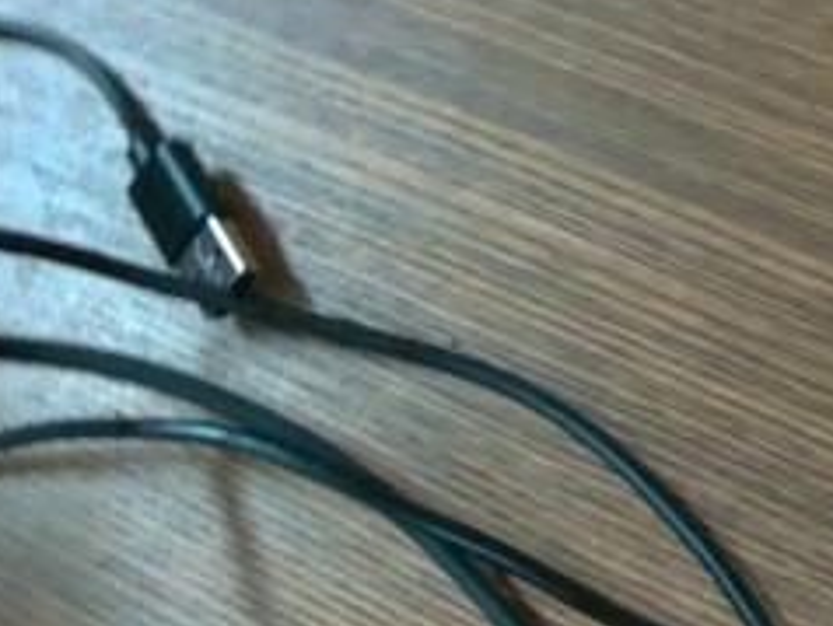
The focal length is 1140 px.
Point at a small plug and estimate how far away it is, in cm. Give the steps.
Position in the image: (176, 190)
Opposite edges: (152, 148), (224, 292)
Size in pixels = sqrt((224 - 152)**2 + (292 - 148)**2) = 161 px
Physical size ~ 2.8 cm
Distance from the camera = focal length * physical size / size in pixels = 1140 * 2.8 / 161 = 19.8 cm
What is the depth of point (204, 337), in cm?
19.0
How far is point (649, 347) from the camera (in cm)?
18.1
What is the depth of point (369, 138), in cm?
19.6
